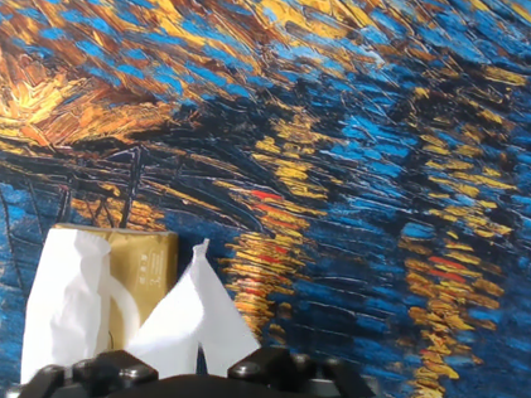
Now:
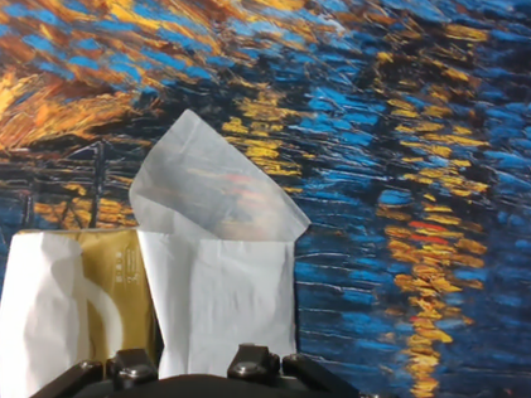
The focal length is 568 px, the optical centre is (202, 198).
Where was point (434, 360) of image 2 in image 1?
[438, 395]
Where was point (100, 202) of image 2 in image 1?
[132, 204]
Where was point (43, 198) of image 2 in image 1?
[80, 194]
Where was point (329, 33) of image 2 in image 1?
[369, 64]
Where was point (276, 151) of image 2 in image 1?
[305, 173]
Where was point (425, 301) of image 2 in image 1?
[437, 336]
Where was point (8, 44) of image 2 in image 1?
[61, 47]
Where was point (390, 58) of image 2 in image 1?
[426, 94]
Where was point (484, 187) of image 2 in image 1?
[508, 230]
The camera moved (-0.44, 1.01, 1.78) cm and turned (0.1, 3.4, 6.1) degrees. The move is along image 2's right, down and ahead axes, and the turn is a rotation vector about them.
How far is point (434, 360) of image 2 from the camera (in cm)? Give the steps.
In image 1: (438, 395)
Lens distortion: small
With the camera's turn undone = (438, 395) rotated by (-0.1, -3.4, -6.1) degrees = (419, 368)
Disparity in x = 419 − 434 = -15 px
Pixels from centre = 419 − 202 = 217 px
Depth = (focal length × move right − pixels from centre × move ahead) ÷ disparity = (568 × (-0.44) − 217 × 1.78) ÷ (-15) = (-249.92 − 386.26) ÷ (-15) = -636.18 ÷ (-15) = 42.4 cm
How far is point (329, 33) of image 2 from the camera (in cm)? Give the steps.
In image 1: (369, 64)
Lens distortion: small
With the camera's turn undone = (369, 64) rotated by (-0.1, -3.4, -6.1) degrees = (318, 52)
Disparity in y = 52 − 33 = 19 px
Pixels from centre = 52 − 198 = -146 px
Depth = (focal length × move down − pixels from centre × move ahead) ÷ disparity = (568 × 1.01 − (-146) × 1.78) ÷ 19 = (573.68 − (-259.88)) ÷ 19 = 833.56 ÷ 19 = 43.9 cm
